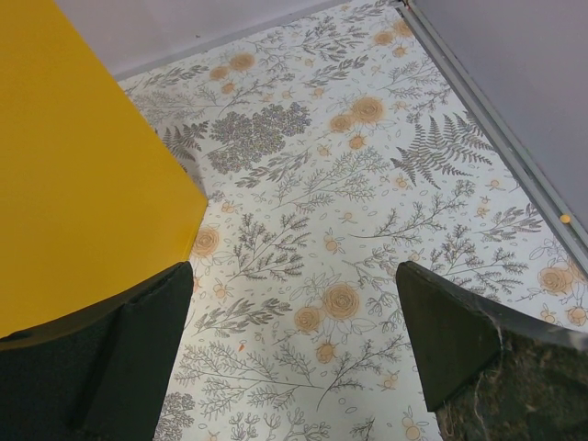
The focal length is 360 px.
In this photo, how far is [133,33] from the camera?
0.566 metres

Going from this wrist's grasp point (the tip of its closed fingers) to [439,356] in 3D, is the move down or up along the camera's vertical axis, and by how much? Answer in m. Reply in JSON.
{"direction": "down", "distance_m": 0.021}

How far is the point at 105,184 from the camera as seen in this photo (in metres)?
0.286

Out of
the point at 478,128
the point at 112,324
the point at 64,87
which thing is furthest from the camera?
the point at 478,128

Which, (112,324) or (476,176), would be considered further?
(476,176)

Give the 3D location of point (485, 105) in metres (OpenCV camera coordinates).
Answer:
(0.253, -0.161, 0.480)

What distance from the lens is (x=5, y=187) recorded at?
210mm

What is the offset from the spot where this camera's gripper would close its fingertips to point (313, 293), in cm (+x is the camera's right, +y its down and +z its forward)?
(1.9, 5.8, 25.0)

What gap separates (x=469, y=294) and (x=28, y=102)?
0.258 meters

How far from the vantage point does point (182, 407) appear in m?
0.369

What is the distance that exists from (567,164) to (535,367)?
0.450 meters

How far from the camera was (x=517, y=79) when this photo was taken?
1.449ft

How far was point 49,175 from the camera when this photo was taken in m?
0.236

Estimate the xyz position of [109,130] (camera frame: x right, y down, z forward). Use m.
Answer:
(-0.148, -0.075, 0.281)

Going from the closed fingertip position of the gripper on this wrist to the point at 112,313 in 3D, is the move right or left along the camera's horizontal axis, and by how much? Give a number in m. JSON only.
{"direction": "left", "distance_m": 0.045}

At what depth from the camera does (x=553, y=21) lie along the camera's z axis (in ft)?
1.217

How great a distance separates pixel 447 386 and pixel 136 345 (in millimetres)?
88

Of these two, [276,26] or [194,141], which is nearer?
[194,141]

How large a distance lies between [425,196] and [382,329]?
0.166 metres

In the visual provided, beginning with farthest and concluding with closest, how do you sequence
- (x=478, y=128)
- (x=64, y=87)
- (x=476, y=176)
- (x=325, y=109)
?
(x=325, y=109), (x=478, y=128), (x=476, y=176), (x=64, y=87)

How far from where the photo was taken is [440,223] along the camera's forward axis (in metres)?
0.411

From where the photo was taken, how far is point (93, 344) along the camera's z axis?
0.077m

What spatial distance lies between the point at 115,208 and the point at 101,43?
41.0 cm

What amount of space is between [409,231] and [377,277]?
66mm

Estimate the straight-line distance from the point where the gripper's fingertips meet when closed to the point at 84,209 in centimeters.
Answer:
20.3

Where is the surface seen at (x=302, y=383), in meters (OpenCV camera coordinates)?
(0.006, 0.161, 0.363)

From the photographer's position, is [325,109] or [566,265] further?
[325,109]
